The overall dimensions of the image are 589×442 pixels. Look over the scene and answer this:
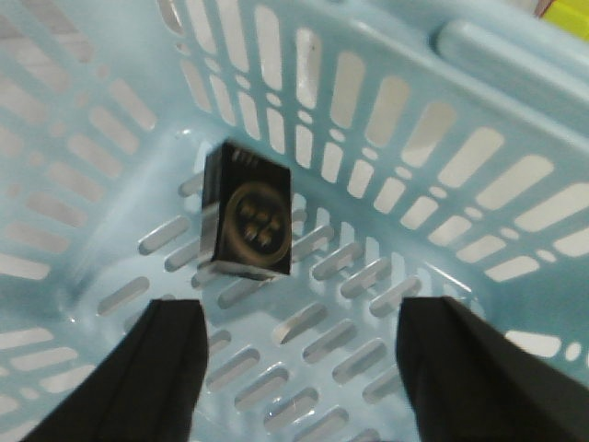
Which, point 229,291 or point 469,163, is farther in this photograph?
point 229,291

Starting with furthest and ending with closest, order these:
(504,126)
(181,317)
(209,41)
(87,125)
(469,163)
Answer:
(87,125)
(209,41)
(469,163)
(504,126)
(181,317)

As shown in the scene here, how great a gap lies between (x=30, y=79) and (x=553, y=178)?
221mm

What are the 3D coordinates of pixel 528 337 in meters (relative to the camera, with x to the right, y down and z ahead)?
(0.128, 0.069, 0.247)

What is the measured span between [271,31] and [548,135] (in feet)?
0.36

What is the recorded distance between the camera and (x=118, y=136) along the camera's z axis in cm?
27.6

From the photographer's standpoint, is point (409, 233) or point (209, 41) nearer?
point (209, 41)

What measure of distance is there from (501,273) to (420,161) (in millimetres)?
101

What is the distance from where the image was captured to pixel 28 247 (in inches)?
10.00

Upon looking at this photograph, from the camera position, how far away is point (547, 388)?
0.07 meters

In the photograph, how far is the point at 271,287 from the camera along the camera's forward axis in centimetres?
29.9

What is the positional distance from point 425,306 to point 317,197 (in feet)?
0.67

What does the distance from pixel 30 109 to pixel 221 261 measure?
4.57 inches

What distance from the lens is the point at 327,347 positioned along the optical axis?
28.9 cm

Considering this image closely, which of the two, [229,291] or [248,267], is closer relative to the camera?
[248,267]

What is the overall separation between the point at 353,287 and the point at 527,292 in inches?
3.96

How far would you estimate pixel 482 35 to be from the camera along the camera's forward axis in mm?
136

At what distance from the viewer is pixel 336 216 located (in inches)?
12.12

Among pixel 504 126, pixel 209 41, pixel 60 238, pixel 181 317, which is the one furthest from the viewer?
pixel 60 238

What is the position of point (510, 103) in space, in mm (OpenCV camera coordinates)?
(72, -35, 150)

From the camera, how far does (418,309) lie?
10.7 cm

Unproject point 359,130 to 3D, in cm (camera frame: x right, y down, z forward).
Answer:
(3.2, -3.8, 21.4)

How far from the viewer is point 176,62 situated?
0.26 metres
